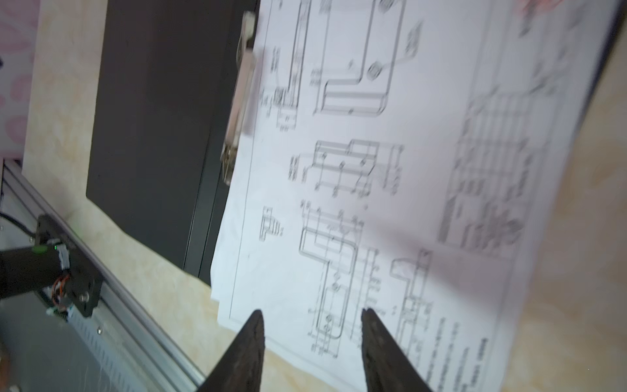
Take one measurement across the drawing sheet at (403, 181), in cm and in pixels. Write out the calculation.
Actual size ≈ 21.4 cm
Endpoints: (238, 151), (551, 209)
Size in pixels = sqrt((551 - 238)^2 + (209 - 151)^2) = 318 px
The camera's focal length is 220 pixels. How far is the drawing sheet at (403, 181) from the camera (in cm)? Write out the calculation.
Distance = focal length * actual size / size in pixels = 220 * 21.4 / 318 = 14.8 cm
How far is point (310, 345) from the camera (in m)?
0.18
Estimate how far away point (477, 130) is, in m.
0.13
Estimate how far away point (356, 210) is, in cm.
15.9
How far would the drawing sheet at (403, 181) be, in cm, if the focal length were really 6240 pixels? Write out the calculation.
Distance = focal length * actual size / size in pixels = 6240 * 21.4 / 318 = 419.9 cm
